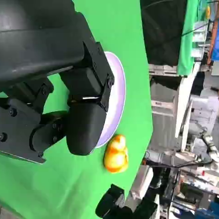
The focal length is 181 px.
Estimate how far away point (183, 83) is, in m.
1.19
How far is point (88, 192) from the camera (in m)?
0.42
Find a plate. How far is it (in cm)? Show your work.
Position in the image: (119, 98)
Edges: (109, 139), (116, 56)
Apparent span = √((116 - 109)² + (139 - 56)²) = 83 px
Actual span ≈ 19.0 cm
Distance = focal length · actual span / apparent span = 181 · 19.0 / 83 = 41.4 cm
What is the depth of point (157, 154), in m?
2.71
